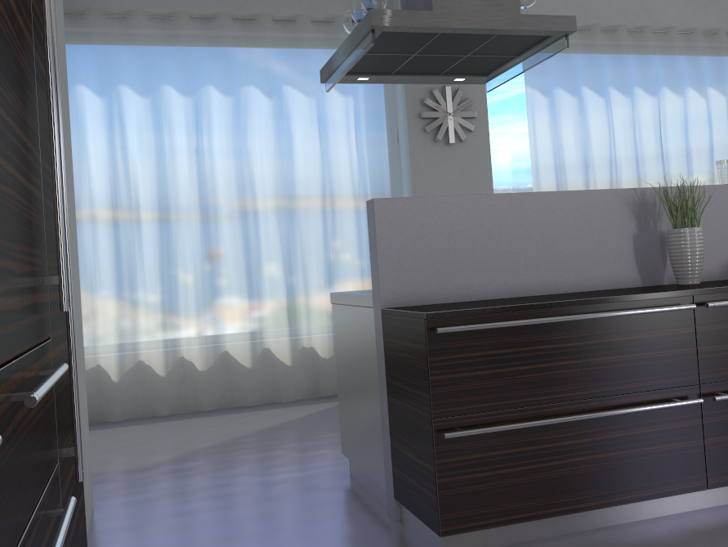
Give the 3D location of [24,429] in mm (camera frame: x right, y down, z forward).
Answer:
(-618, 285, 1313)

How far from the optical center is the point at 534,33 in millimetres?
3288

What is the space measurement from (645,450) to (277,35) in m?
4.40

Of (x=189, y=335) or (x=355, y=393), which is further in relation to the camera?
(x=189, y=335)

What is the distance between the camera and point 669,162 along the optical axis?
6.93 m

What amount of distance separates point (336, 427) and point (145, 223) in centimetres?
217

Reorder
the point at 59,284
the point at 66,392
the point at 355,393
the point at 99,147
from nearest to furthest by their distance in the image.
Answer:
the point at 59,284 < the point at 66,392 < the point at 355,393 < the point at 99,147

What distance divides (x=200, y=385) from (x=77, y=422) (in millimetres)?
3811

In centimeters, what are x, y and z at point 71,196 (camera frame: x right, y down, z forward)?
(-131, -34, 320)

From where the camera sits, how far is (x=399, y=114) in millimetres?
6196

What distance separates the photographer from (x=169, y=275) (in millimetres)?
5540

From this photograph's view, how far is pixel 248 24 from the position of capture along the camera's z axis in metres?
5.77

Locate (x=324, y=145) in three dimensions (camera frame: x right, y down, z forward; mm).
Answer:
(-322, -1046, 5916)

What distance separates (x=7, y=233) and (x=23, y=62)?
1.67 feet

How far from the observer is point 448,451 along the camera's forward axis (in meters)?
2.50

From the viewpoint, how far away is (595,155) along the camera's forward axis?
669 cm

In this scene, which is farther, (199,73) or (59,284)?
(199,73)

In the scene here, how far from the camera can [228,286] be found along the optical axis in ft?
18.7

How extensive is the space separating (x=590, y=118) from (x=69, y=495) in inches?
233

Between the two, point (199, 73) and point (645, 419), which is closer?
point (645, 419)

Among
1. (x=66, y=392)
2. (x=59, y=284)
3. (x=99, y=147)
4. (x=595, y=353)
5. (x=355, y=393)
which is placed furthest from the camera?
(x=99, y=147)

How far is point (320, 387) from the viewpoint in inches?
230

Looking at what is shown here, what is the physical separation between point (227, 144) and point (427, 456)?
12.3 feet
